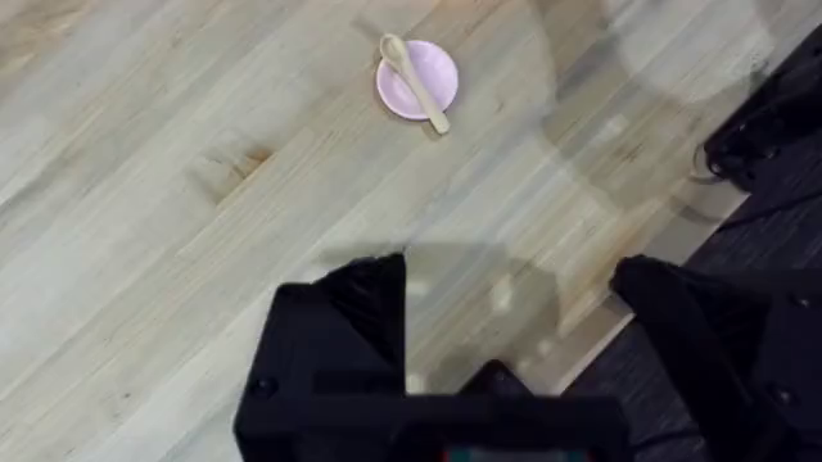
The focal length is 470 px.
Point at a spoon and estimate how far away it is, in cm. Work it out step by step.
Location: (392, 45)
Edge pixels: (385, 34), (441, 134)
Size in pixels = sqrt((441 - 385)^2 + (134 - 34)^2) = 115 px
Actual size ≈ 11.7 cm
Distance from the camera = focal length * actual size / size in pixels = 470 * 11.7 / 115 = 47.8 cm
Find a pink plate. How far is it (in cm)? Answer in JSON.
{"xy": [434, 66], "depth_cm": 45.9}
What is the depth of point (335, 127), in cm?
45.6
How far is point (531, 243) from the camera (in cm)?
45.6
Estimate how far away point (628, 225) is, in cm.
46.3
